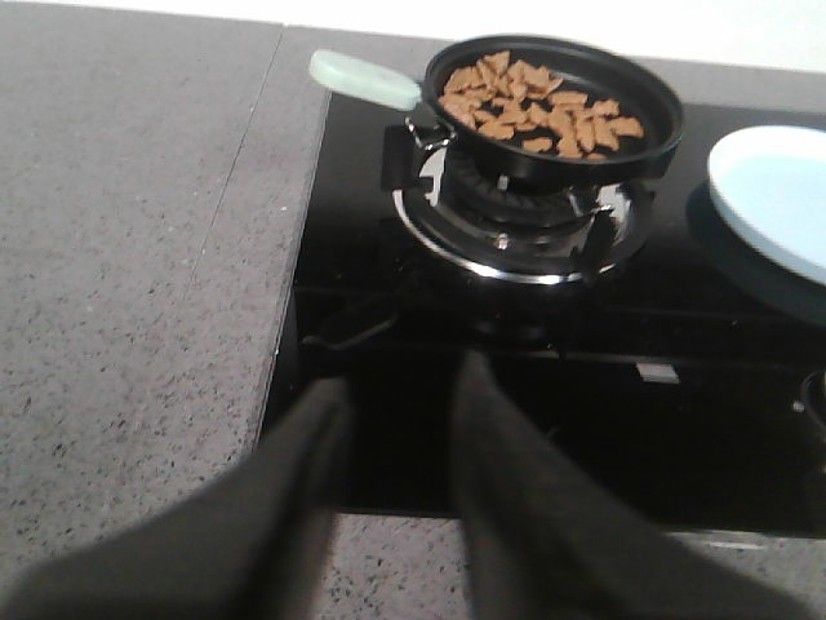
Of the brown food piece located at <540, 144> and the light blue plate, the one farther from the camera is the light blue plate.
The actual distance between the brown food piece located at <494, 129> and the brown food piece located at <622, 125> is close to eighty-eight millimetres.
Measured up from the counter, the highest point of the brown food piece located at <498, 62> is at eighty millimetres.
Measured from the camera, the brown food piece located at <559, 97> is four hundred thirty-one millimetres away.
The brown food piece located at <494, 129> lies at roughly four hundred three millimetres from the camera.
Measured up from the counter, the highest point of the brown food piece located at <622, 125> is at sixty-eight millimetres.
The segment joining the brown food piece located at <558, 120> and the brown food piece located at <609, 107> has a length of forty-nine millimetres.
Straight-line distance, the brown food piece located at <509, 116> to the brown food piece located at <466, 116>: twenty-nine millimetres.
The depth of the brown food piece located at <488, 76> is four hundred thirty-nine millimetres.
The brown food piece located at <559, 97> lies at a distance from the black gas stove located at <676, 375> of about one hundred ninety-eight millimetres.
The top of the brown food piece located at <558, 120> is seventy-three millimetres above the counter.
